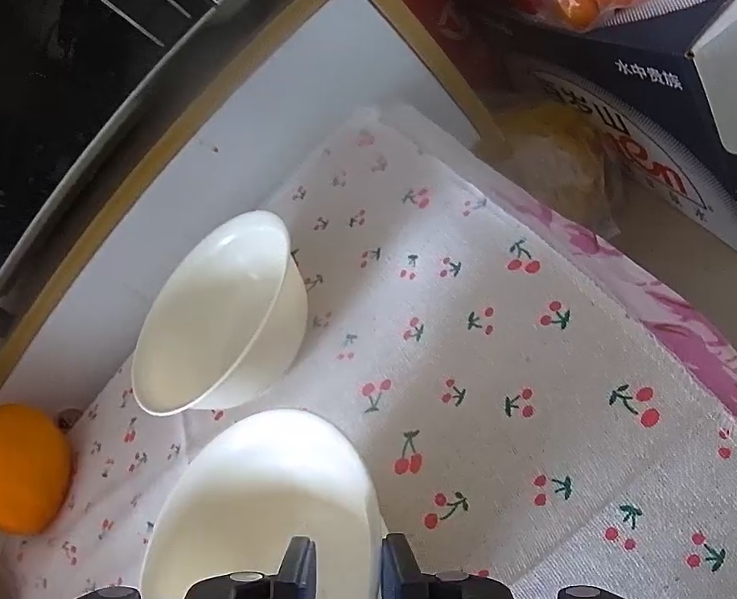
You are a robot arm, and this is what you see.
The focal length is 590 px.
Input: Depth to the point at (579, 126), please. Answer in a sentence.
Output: It's about 57 cm away.
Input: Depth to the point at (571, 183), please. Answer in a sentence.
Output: It's about 56 cm away.
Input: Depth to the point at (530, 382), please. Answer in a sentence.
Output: It's about 20 cm away.
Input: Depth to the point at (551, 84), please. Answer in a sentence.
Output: It's about 58 cm away.
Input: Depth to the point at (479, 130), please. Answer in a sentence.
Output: It's about 46 cm away.
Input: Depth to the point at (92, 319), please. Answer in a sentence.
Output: It's about 41 cm away.
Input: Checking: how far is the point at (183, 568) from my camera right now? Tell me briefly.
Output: 18 cm.
